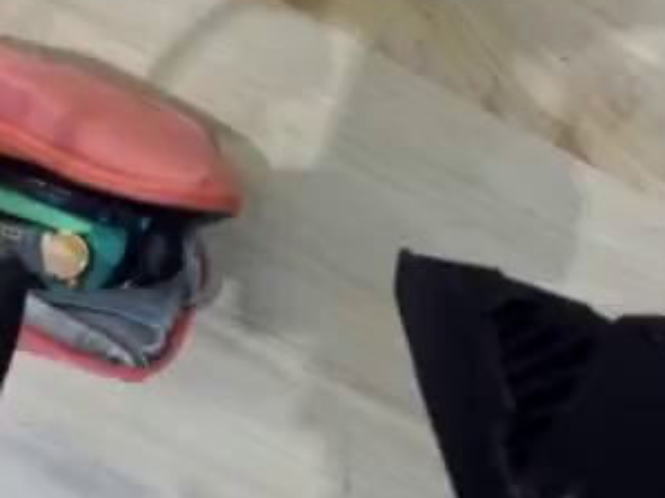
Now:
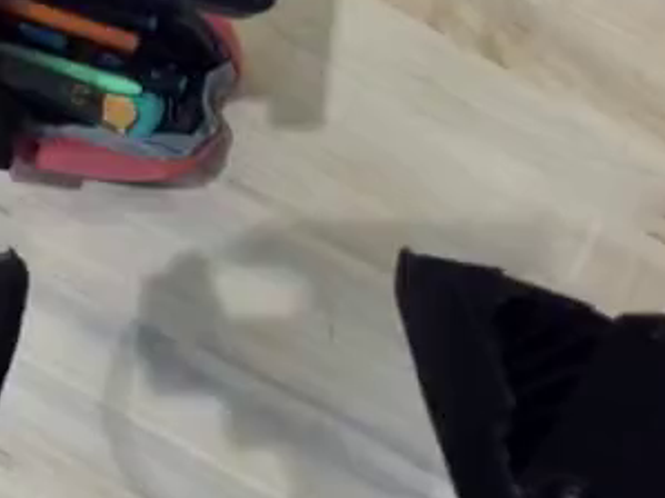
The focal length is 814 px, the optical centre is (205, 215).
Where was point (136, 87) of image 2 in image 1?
[86, 224]
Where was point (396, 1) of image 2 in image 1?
[442, 75]
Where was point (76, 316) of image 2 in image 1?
[44, 465]
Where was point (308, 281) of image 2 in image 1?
[321, 432]
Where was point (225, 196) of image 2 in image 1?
[215, 330]
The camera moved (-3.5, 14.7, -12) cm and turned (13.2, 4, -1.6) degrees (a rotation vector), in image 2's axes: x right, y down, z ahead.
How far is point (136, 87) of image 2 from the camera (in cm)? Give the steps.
In image 1: (86, 224)
Lens distortion: small
Corrected for the turn = (86, 224) rotated by (-13.2, -4, 1.6) degrees = (20, 413)
Shift in y = 413 − 87 = 326 px
Pixels from centre = 413 − 215 = 198 px
Depth = (focal length × move down − pixels from centre × move ahead) / shift = (814 × 14.7 − 198 × (-12)) / 326 = (11965.8 − (-2376)) / 326 = 14341.8 / 326 = 44.0 cm
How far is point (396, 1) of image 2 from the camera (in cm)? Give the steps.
In image 1: (442, 75)
Lens distortion: small
Corrected for the turn = (442, 75) rotated by (-13.2, -4, 1.6) degrees = (380, 270)
Shift in y = 270 − 1 = 269 px
Pixels from centre = 270 − 215 = 55 px
Depth = (focal length × move down − pixels from centre × move ahead) / shift = (814 × 14.7 − 55 × (-12)) / 269 = (11965.8 − (-660)) / 269 = 12625.8 / 269 = 46.9 cm
